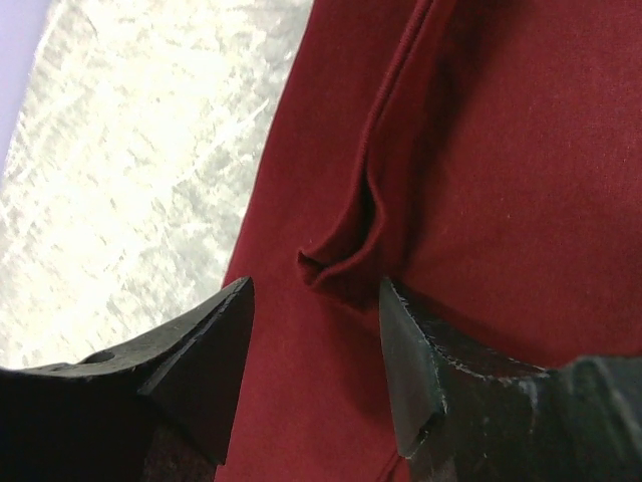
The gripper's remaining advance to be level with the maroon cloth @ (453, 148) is three centimetres.
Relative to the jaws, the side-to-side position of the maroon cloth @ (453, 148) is five centimetres right.
